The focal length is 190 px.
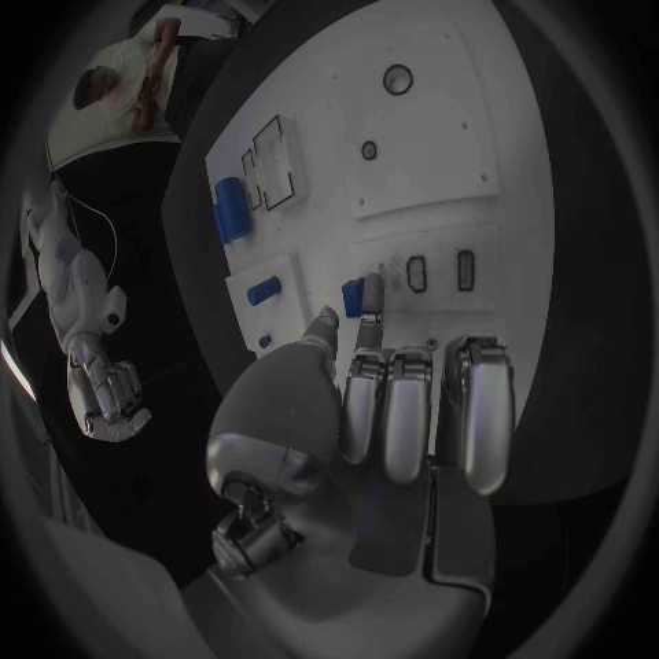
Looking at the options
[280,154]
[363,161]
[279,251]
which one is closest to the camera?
[363,161]

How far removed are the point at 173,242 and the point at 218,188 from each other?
1.332 ft

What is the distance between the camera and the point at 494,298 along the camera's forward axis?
104mm

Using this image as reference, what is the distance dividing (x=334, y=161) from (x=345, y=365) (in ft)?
0.554

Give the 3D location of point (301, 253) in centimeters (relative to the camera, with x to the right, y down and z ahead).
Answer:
(-3.4, -6.6, 19.2)

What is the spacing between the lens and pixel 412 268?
5.21 inches

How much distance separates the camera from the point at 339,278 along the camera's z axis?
0.585 feet

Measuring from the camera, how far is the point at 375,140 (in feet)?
0.356

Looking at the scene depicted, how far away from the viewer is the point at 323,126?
0.418ft

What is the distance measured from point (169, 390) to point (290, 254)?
113.7 centimetres

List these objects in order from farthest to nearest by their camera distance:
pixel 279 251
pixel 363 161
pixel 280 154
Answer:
pixel 279 251 > pixel 280 154 > pixel 363 161

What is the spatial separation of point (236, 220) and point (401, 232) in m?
0.184

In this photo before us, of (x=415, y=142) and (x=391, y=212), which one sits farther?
(x=391, y=212)

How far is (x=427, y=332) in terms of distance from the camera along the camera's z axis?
150 mm

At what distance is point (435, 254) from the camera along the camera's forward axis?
0.119m

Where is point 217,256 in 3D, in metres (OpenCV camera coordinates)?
(-0.210, -0.109, 0.295)

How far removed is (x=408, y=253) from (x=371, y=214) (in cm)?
3.7

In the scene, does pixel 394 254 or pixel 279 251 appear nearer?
pixel 394 254

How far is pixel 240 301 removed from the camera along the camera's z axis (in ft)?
0.863

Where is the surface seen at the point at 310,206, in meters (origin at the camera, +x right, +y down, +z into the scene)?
(-0.021, -0.095, 0.165)

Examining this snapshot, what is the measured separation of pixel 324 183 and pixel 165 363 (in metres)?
1.158

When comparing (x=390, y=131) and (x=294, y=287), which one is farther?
(x=294, y=287)

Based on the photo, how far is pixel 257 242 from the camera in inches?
8.69
